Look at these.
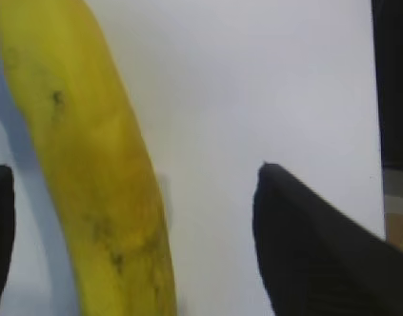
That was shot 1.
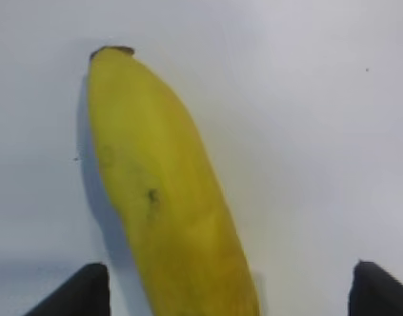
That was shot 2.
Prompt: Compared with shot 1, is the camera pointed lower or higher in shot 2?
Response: higher

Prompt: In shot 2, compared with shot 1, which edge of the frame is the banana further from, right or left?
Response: left

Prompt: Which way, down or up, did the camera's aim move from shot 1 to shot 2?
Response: up

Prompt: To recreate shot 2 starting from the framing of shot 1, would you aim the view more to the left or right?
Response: left

